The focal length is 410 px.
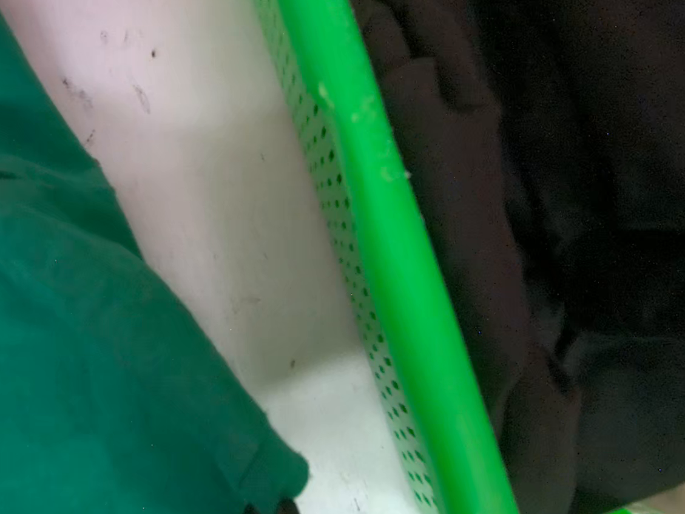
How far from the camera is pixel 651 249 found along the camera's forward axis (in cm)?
13.1

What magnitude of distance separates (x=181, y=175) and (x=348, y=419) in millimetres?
119

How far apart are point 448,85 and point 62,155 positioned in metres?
0.132

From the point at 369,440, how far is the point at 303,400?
0.107ft

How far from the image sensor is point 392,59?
0.106m

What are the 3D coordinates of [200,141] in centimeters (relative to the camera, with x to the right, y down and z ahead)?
(-6.3, -4.7, 17.3)

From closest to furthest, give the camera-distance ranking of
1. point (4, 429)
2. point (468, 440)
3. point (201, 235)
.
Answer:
point (468, 440)
point (4, 429)
point (201, 235)

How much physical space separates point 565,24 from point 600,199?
4.5 centimetres

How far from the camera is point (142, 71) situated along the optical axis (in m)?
0.171

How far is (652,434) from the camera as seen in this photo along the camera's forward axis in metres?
0.154

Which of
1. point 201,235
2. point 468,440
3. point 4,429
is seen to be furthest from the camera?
point 201,235

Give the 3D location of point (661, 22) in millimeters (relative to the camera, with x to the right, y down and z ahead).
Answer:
(71, -50, 116)

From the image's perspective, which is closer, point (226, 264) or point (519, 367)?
point (519, 367)

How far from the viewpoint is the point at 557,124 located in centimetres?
13.1

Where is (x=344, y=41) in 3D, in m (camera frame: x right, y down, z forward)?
(-0.001, -0.041, 0.089)

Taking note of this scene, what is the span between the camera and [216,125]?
6.98 inches

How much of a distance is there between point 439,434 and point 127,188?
0.471 ft

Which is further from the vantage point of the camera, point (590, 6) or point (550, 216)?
point (550, 216)

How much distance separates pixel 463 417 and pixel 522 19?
11.4cm

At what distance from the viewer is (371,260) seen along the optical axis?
0.280 ft

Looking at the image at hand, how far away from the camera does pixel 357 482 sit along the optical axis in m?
0.165

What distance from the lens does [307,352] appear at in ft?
0.557
